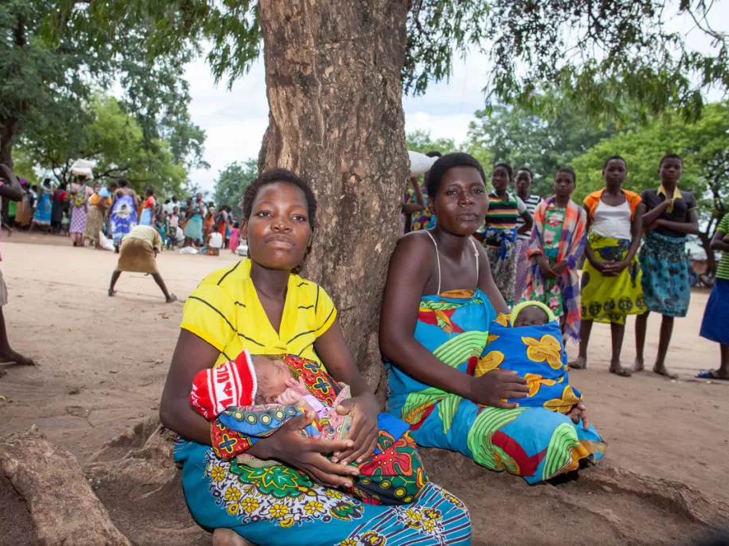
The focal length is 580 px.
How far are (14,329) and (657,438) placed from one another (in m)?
5.45

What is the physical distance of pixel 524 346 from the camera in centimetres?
264

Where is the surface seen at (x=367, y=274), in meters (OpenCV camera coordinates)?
(0.01, 0.01, 2.72)

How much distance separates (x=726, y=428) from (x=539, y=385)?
2271 millimetres

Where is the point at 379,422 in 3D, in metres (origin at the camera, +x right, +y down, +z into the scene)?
(0.06, 0.55, 2.13)

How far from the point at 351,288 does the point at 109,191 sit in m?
15.2

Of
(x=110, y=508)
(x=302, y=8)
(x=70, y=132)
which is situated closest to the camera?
(x=110, y=508)

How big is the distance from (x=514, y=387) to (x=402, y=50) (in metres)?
1.74

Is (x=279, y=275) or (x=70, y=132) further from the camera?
(x=70, y=132)

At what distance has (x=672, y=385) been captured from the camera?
530cm

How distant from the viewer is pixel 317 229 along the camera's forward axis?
2615mm

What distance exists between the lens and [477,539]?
2189 millimetres

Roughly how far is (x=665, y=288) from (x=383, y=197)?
4276 mm

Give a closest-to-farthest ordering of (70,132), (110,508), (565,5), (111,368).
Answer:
1. (110,508)
2. (111,368)
3. (565,5)
4. (70,132)

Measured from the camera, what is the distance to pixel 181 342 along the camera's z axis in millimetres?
1865

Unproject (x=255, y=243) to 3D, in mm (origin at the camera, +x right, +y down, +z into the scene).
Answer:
(-392, -107, 2073)

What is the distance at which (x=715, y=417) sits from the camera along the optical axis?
4.25 meters

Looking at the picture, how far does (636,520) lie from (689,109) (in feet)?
14.7

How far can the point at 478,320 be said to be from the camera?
2772 millimetres

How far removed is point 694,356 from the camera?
7401 mm

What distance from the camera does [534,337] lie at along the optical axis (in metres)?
2.66

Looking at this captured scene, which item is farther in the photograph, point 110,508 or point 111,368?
point 111,368

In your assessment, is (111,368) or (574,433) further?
(111,368)
